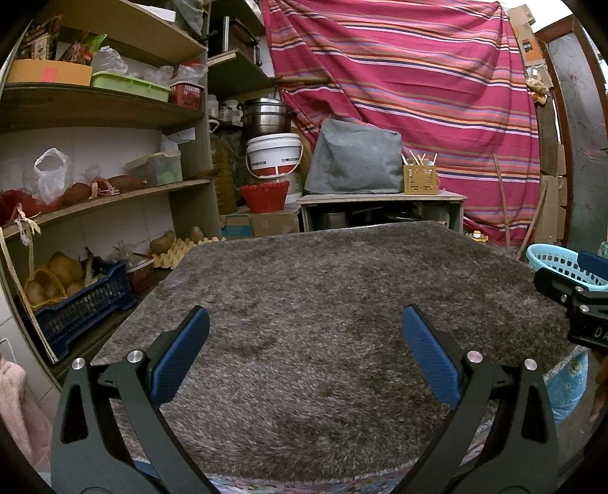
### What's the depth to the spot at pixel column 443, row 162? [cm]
116.9

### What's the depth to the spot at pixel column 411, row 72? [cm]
101.3

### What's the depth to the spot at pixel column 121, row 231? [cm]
69.0

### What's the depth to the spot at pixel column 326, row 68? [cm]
111.4

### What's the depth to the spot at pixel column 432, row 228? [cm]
58.1

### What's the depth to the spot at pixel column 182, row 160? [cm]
89.2

